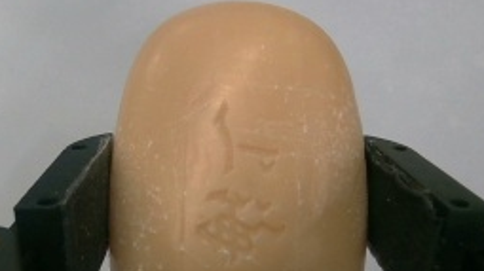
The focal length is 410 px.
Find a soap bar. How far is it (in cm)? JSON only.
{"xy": [238, 163], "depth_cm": 8.3}
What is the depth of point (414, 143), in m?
0.176
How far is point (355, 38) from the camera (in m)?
0.187
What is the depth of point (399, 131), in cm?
17.7
